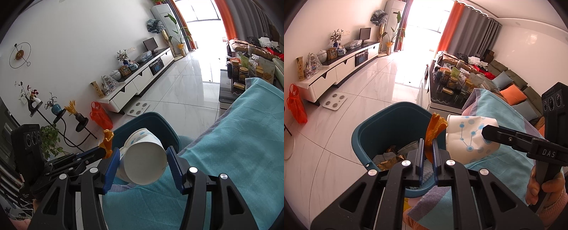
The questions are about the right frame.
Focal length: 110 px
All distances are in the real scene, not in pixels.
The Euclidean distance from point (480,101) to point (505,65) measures 9.4 ft.
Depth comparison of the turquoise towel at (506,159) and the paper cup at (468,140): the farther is the turquoise towel.
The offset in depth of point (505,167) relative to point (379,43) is -6.1 ft.
